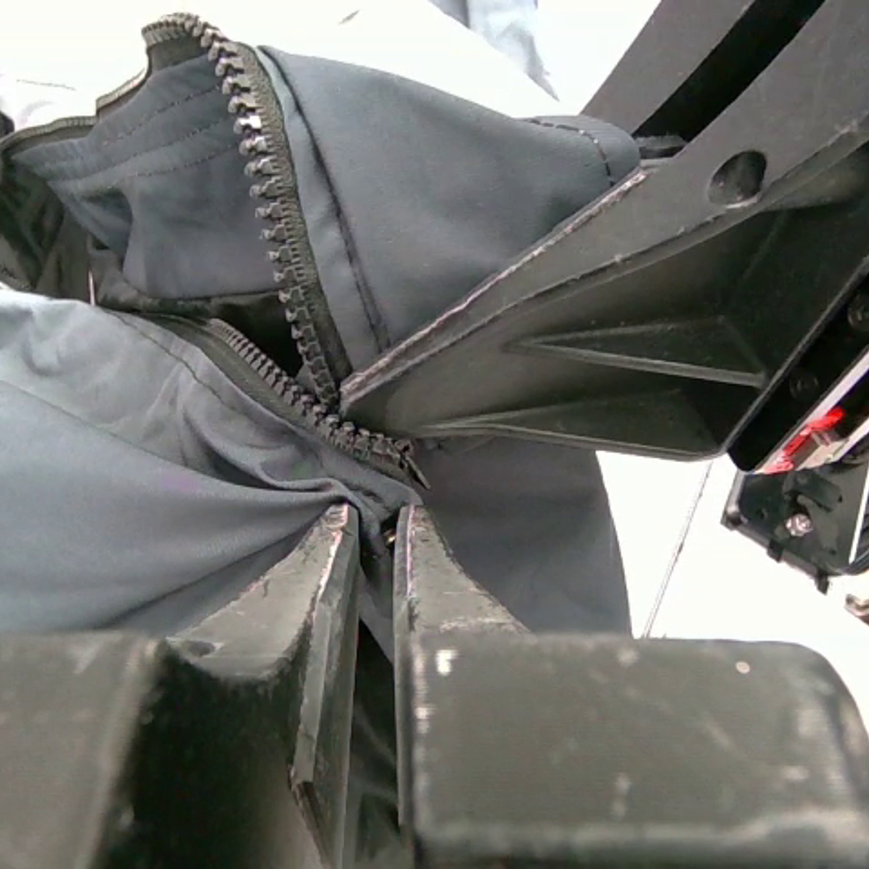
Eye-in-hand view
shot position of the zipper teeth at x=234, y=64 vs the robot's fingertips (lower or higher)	higher
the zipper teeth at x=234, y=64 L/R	left
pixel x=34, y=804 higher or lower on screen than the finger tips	lower
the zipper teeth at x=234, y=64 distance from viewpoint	121 millimeters
